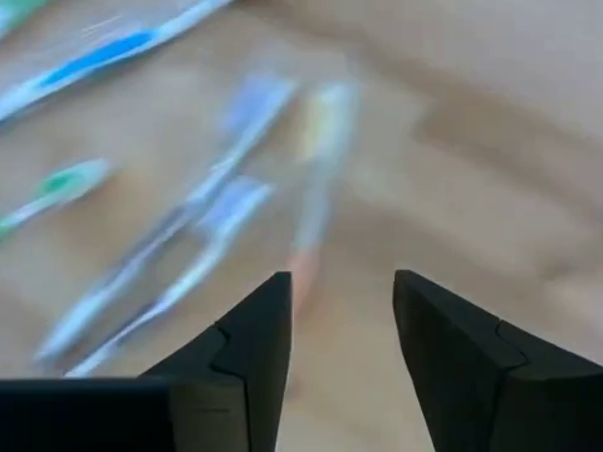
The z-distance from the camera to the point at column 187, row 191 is 190 millimeters.
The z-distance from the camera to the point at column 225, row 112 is 183 millimeters.
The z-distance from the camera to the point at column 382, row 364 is 166 millimeters.
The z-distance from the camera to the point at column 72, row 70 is 201 millimeters.
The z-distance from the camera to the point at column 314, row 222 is 172 millimeters.
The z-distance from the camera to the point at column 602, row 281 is 141 millimeters.
